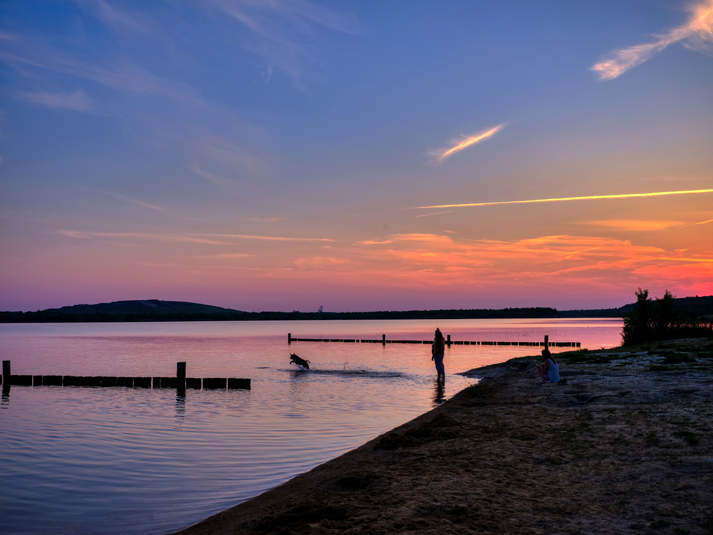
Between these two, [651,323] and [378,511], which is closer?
[378,511]

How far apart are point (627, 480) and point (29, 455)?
14.1 metres

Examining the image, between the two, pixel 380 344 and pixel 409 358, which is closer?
pixel 409 358

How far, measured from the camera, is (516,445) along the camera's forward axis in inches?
407

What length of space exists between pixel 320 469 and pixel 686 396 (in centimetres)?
964

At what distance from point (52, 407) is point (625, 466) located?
21.5m

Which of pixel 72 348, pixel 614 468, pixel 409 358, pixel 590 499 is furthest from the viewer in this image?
pixel 72 348

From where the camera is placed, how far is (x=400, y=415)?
58.6ft

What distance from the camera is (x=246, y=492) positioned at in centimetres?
991

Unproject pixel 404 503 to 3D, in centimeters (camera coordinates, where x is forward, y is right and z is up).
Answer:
(718, 68, -333)

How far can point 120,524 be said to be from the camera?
843 centimetres

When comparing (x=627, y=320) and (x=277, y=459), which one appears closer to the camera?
(x=277, y=459)

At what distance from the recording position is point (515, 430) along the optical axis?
1175cm

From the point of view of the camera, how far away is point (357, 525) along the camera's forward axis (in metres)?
6.46

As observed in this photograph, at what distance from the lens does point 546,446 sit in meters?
9.94

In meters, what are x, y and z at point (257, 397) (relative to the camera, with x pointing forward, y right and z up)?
(23.02, -4.48, -5.90)

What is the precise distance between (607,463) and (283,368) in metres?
29.8

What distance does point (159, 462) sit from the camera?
12.3 m

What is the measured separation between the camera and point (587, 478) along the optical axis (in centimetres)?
775

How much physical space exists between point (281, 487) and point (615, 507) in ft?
19.3

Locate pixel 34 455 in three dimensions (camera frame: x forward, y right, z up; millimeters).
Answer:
(13453, -8542, -4983)

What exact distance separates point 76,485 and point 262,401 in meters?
11.1

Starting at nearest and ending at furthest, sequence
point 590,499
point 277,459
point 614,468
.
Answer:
1. point 590,499
2. point 614,468
3. point 277,459
